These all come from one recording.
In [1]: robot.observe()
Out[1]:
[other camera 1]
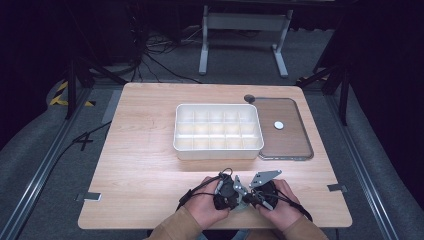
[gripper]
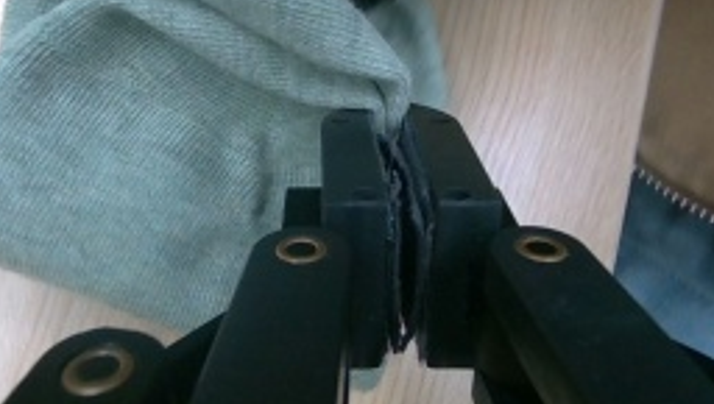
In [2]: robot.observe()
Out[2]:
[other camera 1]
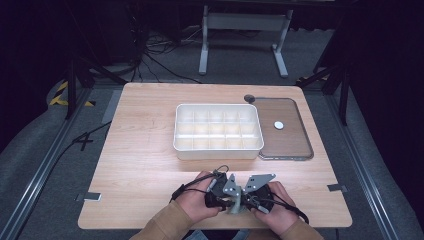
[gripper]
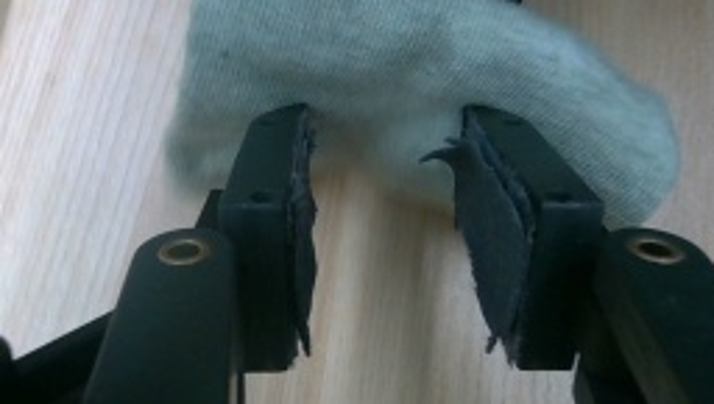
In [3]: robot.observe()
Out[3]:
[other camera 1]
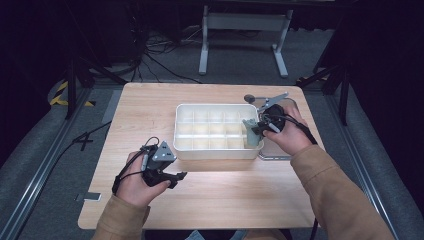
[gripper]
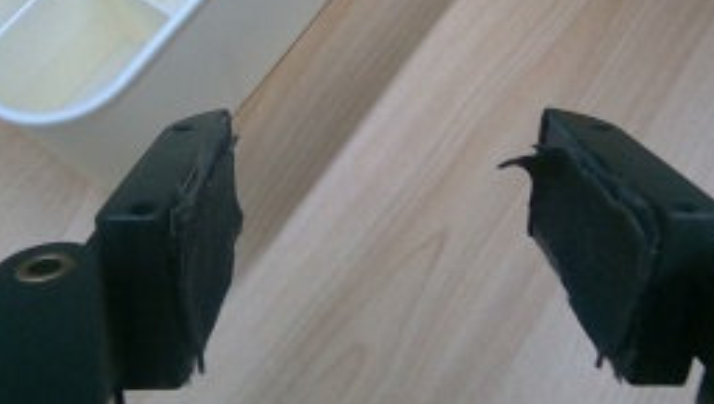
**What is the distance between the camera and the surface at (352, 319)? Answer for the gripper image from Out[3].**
0.208 meters

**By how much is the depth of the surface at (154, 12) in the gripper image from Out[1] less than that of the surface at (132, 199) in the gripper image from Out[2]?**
0.060 meters

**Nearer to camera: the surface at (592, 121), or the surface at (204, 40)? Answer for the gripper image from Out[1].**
the surface at (204, 40)

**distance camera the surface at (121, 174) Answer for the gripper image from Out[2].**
0.141 meters

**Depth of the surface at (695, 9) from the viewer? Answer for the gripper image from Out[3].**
0.248 meters

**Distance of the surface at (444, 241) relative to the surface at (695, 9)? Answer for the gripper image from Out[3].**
0.147 meters

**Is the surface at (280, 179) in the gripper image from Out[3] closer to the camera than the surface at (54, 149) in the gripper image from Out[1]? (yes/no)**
no

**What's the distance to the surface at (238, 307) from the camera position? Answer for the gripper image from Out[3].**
0.210 meters

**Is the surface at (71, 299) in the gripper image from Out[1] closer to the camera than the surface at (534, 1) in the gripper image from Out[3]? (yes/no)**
yes

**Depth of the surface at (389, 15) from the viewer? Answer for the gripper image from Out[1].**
0.129 meters

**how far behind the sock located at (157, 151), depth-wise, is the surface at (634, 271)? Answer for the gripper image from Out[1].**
0.093 meters

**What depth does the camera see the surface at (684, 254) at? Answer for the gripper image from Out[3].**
0.076 meters

